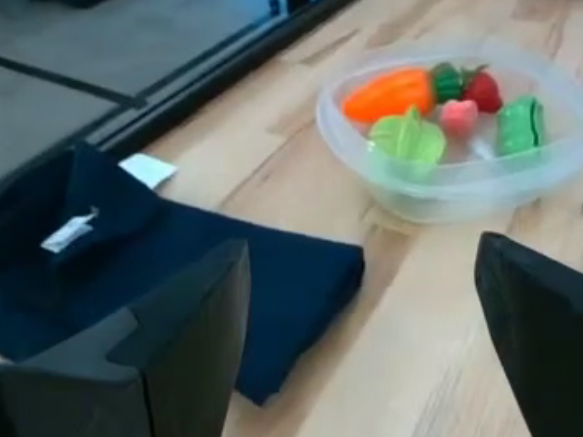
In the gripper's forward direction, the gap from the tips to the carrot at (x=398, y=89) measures 11.6 in.
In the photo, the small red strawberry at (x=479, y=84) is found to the right of the gripper.
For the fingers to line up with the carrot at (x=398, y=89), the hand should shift 2.1 in right.
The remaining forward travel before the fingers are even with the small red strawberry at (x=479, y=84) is 12.2 in.
